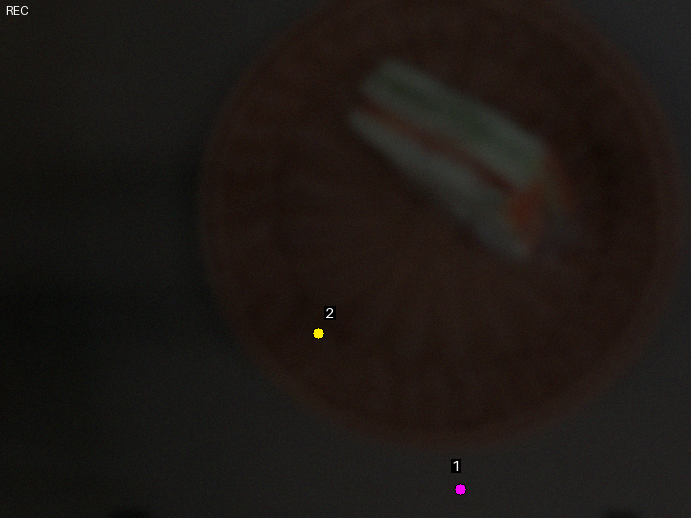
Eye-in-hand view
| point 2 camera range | 52.9 cm |
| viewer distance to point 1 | 56.1 cm |
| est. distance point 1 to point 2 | 16.5 cm |
